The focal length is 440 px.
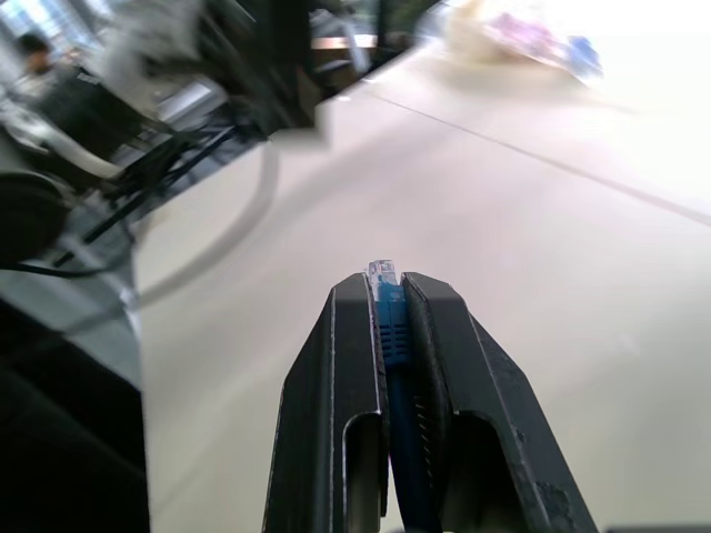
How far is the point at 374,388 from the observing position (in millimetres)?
61

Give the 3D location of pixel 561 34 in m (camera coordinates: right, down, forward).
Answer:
(0.209, -0.228, 0.428)

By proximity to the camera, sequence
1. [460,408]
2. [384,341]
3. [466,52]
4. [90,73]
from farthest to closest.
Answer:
[466,52] → [90,73] → [384,341] → [460,408]

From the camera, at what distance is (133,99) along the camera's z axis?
0.875 ft

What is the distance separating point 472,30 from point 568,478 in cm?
55.5

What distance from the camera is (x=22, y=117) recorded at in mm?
249

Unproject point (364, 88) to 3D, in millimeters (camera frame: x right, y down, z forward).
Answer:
(22, -253, 623)

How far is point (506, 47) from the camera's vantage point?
467 mm

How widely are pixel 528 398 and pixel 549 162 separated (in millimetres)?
318

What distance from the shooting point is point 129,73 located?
25.9 cm

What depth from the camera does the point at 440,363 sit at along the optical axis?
65 mm

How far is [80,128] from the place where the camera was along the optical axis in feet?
0.861

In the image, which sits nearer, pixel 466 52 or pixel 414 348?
pixel 414 348

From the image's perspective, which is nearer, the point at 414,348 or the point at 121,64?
the point at 414,348

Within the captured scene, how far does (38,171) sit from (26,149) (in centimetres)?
1.4

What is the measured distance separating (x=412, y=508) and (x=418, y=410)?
14 mm

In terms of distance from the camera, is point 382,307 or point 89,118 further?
point 89,118

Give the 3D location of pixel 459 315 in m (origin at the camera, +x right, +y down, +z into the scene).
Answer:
(0.018, 0.008, 0.074)

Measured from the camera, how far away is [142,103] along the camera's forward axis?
0.271 meters

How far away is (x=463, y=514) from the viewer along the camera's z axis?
6.2 centimetres

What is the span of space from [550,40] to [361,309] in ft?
1.538

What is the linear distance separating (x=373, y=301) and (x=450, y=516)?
0.037 meters

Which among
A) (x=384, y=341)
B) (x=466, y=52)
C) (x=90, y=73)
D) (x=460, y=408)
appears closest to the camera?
(x=460, y=408)
